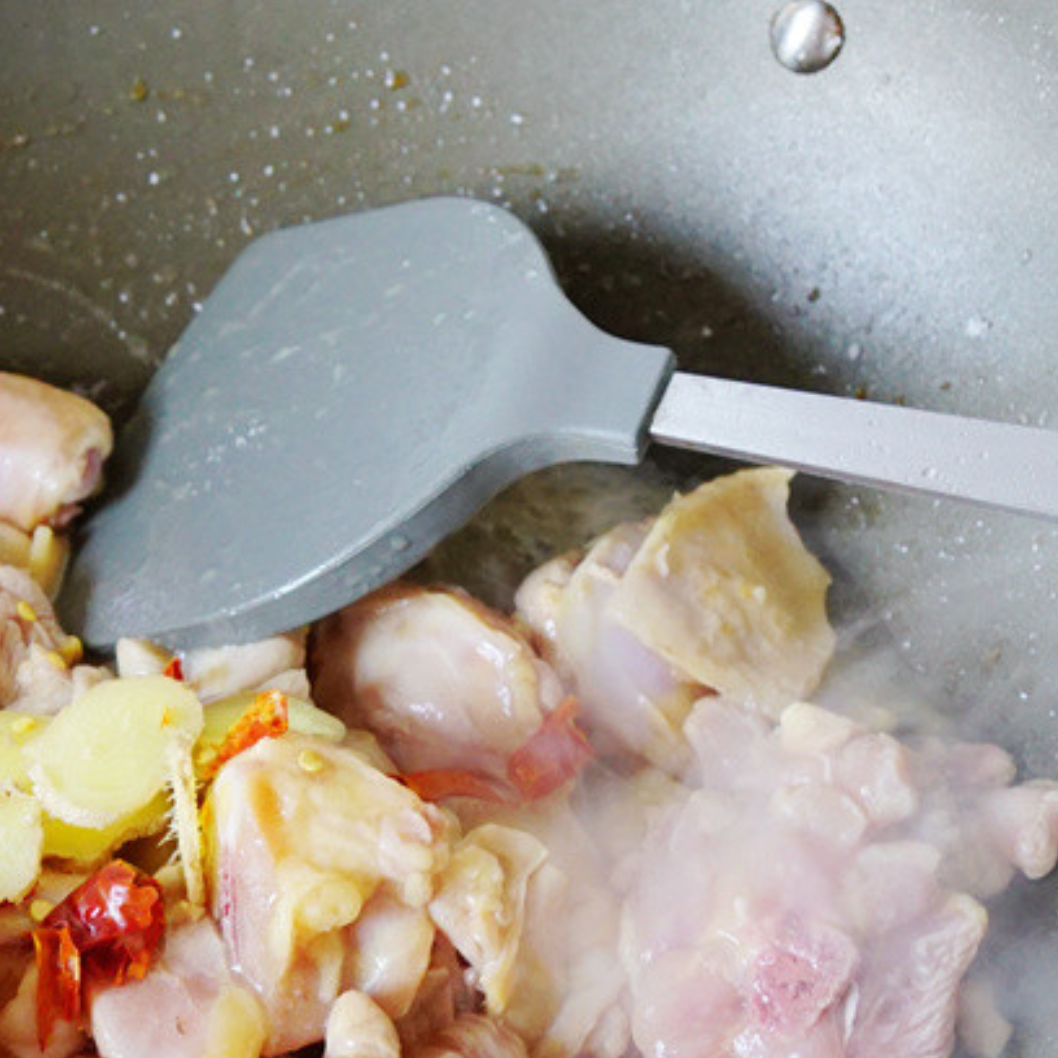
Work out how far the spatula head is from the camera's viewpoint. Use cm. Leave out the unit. 36.8
